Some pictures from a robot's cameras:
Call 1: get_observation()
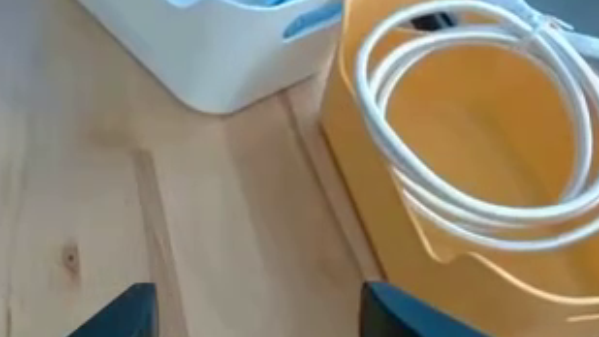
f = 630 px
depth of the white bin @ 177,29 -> 33.3 centimeters.
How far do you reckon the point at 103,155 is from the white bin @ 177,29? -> 7.7 centimeters.
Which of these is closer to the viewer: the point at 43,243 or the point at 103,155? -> The point at 43,243.
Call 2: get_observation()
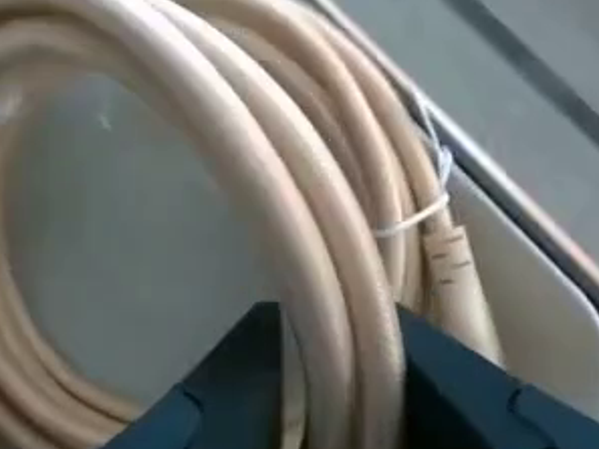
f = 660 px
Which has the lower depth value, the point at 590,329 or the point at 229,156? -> The point at 229,156.
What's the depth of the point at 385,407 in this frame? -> 9.0 centimeters.
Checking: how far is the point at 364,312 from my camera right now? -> 9.1 centimeters.
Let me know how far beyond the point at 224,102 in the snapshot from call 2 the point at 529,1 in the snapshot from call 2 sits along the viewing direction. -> 170.4 centimeters.
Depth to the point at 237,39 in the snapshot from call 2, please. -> 12.3 centimeters.
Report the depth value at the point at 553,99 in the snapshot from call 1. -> 37.3 centimeters.
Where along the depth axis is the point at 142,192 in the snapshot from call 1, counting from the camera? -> 31.2 centimeters.
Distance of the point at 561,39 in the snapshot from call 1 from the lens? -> 35.0 centimeters.
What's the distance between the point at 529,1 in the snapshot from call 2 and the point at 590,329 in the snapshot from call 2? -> 184.8 centimeters.
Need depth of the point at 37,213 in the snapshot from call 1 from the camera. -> 28.1 centimeters.
